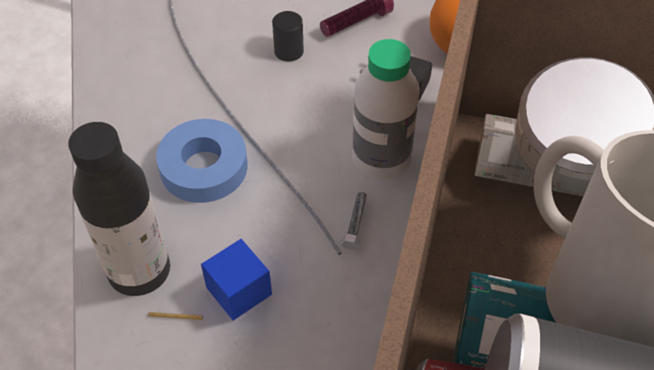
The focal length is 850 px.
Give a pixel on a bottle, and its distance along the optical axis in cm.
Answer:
[385, 112], 61.9 cm

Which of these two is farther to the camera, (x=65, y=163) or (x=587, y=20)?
(x=65, y=163)

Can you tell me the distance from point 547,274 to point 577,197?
7.7 cm

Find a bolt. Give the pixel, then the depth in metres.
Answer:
(355,223), 0.648 metres

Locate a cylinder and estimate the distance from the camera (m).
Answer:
[288, 35], 0.736 m

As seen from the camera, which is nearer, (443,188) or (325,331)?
(325,331)

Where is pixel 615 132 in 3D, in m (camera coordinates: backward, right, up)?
(-0.518, 0.175, 0.032)

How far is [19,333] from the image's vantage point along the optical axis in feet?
5.381

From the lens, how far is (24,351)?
1618 millimetres

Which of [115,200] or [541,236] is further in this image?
[541,236]

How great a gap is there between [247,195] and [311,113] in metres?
0.099

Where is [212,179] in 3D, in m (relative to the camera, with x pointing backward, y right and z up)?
(-0.661, -0.089, 0.004)

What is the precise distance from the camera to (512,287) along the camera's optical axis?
51.7 cm

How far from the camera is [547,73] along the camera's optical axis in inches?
21.33

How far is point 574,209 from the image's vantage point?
0.663 m

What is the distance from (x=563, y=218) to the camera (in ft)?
1.632

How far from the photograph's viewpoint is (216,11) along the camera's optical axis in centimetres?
80.2

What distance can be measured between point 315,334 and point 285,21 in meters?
0.284

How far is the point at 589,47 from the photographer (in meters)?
0.630

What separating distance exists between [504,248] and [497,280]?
107 millimetres
